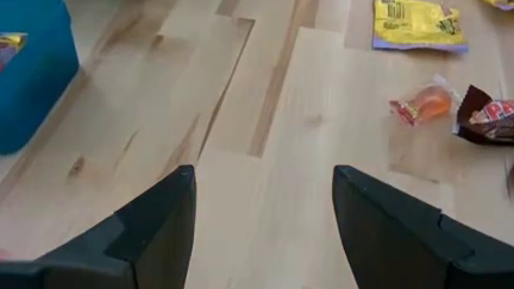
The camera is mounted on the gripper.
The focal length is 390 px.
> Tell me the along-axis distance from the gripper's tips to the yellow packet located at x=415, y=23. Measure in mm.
roughly 265 mm
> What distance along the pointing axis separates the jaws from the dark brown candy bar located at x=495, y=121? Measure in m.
roughly 0.150 m
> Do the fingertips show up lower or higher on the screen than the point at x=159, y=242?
higher
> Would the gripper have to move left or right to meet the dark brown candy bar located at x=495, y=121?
right
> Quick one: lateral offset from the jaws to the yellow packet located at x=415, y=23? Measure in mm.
right 160 mm
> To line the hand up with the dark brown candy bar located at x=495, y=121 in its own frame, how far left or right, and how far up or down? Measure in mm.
right 172 mm and down 40 mm
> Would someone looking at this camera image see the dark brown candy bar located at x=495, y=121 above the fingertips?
yes
